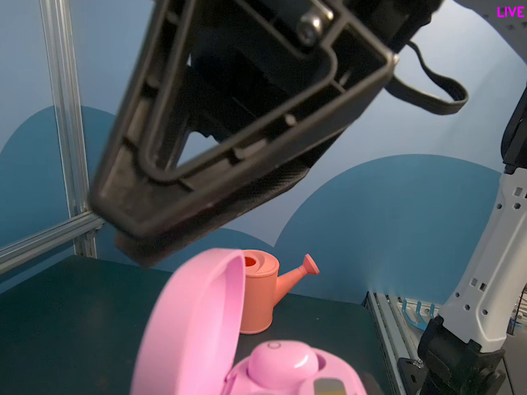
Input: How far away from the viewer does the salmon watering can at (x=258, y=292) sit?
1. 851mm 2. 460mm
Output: 2
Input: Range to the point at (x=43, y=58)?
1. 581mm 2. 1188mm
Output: 1
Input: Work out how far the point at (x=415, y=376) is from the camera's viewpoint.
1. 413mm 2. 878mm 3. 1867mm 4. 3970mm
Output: 1
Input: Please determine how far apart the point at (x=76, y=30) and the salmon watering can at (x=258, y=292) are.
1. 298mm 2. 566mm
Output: 2
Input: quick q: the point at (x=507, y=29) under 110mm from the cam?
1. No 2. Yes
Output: 1
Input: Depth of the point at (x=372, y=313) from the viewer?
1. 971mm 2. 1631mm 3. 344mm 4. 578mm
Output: 4
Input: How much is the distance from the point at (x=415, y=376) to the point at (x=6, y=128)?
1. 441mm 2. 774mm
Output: 2
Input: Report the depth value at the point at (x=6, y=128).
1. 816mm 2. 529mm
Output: 2
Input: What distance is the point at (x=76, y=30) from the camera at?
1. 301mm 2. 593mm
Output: 2
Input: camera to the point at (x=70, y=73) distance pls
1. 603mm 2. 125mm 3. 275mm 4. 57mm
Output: 1
